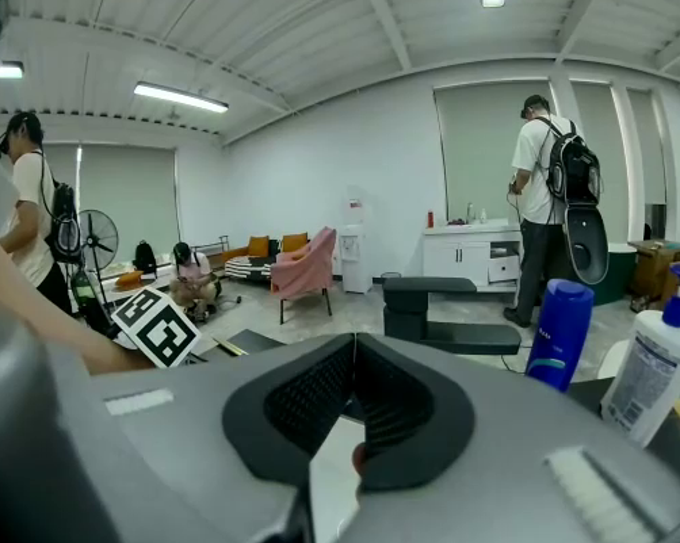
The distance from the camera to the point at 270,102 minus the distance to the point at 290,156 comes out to -0.69m.
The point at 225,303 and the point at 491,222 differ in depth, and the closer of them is the point at 491,222.
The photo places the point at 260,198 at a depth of 3.41m.
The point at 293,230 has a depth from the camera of 3.23m.
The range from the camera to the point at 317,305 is 2.38m.
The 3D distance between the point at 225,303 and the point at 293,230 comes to 1.48m.
